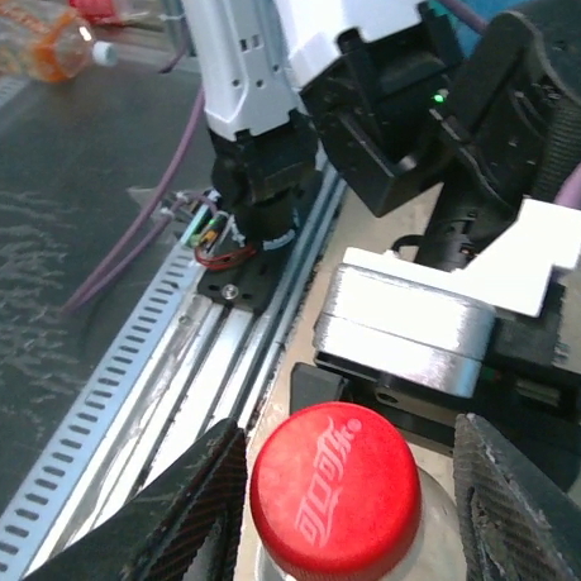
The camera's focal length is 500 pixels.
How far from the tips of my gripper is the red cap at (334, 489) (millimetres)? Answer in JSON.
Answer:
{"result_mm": 13}
